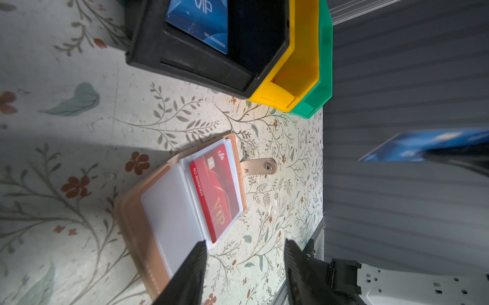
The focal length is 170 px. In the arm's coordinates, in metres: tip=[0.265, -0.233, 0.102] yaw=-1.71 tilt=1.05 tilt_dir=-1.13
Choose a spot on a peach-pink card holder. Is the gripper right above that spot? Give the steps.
Peach-pink card holder: at (137, 238)
Where the gripper would land: (169, 221)
Error right in the image: about -0.023 m
Error up in the image: about -0.004 m
Image right, in the arm's axes = (cos(yaw), sin(yaw)) = (cos(-1.71), sin(-1.71)) = (-0.139, -0.990)
Image up, in the arm's axes = (-sin(yaw), cos(yaw)) = (0.990, -0.139)
Move = error right * image right + error up * image up = -0.023 * (-0.139, -0.990) + (-0.004) * (0.990, -0.139) = (-0.001, 0.023) m
Target = tip + move = (0.265, -0.233) + (-0.001, 0.023) = (0.264, -0.210) m
Distance to move = sqrt((-0.001)^2 + 0.023^2) = 0.023 m
Lined up (within 0.02 m)? 0.023 >= 0.02, so no
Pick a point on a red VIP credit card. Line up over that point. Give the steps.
Red VIP credit card: at (217, 195)
Where the gripper would land: (169, 221)
Error right in the image: about 0.053 m
Error up in the image: about 0.011 m
Image right, in the arm's axes = (cos(yaw), sin(yaw)) = (cos(-1.71), sin(-1.71)) = (-0.139, -0.990)
Image up, in the arm's axes = (-sin(yaw), cos(yaw)) = (0.990, -0.139)
Move = error right * image right + error up * image up = 0.053 * (-0.139, -0.990) + 0.011 * (0.990, -0.139) = (0.004, -0.054) m
Target = tip + move = (0.265, -0.233) + (0.004, -0.054) = (0.269, -0.287) m
Distance to move = sqrt(0.004^2 + (-0.054)^2) = 0.054 m
Lined up to begin with (within 0.02 m)? 0.054 >= 0.02, so no
